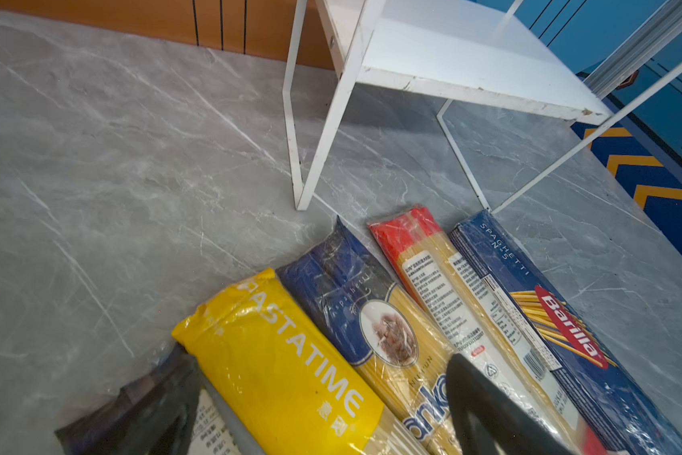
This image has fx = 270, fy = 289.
Should the gripper go up or down in the frame to approach the yellow pack?
down
What horizontal direction, left or right, takes the yellow pack to the Barilla box at [637, 435] in this picture?
right
